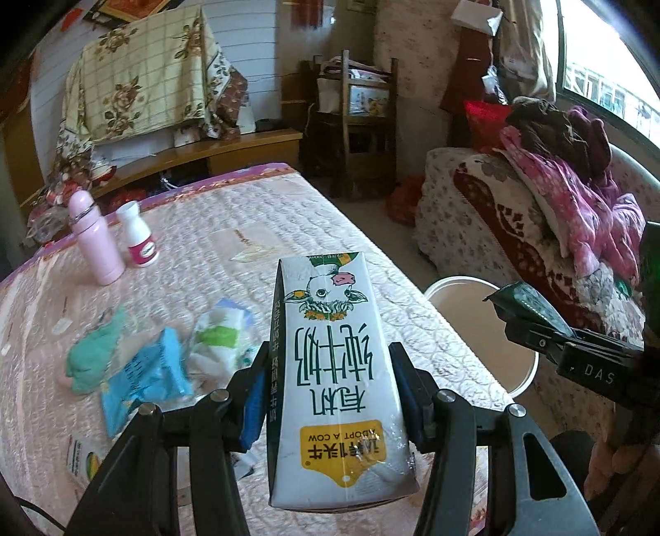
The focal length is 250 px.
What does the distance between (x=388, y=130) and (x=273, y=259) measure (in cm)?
135.9

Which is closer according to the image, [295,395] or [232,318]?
[295,395]

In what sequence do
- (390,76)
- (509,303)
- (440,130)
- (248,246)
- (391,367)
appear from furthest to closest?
(440,130) → (390,76) → (248,246) → (509,303) → (391,367)

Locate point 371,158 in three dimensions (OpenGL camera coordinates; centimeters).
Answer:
(24.4, 71.9, -133.0)

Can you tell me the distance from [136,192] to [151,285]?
1.22 meters

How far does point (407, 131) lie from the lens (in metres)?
1.34

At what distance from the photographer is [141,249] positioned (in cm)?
32.6

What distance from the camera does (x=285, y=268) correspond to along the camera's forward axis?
0.396 feet

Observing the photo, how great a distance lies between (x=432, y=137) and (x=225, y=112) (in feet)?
4.17

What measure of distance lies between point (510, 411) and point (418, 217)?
1.05 metres

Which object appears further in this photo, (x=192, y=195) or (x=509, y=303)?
(x=192, y=195)

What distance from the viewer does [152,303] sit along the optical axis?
29.3 cm

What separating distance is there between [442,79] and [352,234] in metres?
1.51

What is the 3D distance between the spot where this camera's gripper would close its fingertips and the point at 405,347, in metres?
0.16

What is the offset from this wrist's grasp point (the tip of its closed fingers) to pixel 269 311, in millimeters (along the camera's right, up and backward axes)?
(-72, 1, -164)

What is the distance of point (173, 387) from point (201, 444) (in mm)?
178

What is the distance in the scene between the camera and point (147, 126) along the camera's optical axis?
0.95 m

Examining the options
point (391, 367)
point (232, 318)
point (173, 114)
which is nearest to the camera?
point (391, 367)

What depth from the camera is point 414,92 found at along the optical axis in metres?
1.18

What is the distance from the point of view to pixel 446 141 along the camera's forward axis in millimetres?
1359

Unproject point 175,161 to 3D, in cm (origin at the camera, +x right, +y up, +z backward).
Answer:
(-81.9, 64.8, -105.3)

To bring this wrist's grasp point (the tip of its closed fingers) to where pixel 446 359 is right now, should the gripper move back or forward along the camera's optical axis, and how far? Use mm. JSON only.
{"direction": "forward", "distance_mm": 117}

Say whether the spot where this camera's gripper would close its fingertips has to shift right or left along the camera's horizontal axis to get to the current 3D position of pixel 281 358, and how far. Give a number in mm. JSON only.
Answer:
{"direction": "left", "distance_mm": 18}

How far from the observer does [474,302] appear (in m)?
0.48

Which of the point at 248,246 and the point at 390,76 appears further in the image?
the point at 390,76

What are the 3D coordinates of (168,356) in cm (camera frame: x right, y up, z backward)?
(-15.3, -7.1, -19.9)

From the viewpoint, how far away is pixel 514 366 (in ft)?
1.28
